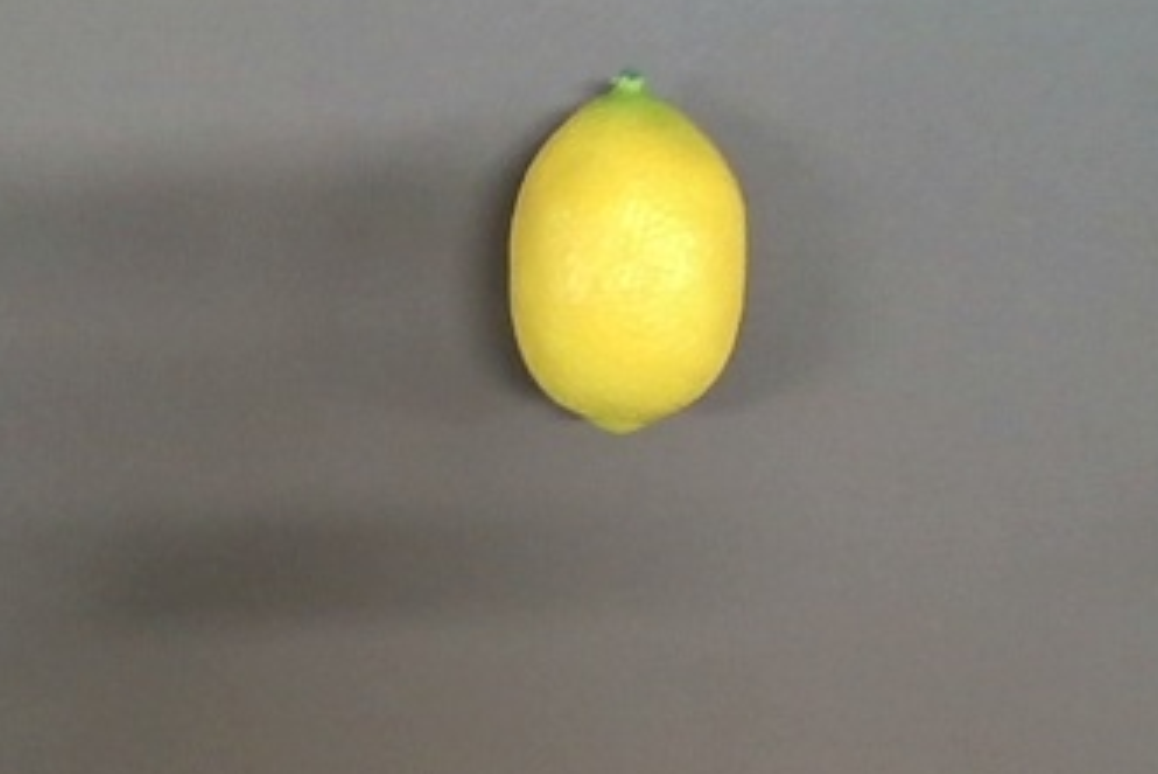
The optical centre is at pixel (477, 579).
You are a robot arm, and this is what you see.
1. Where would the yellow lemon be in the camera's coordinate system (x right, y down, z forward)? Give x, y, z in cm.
(3.8, -8.0, 33.8)
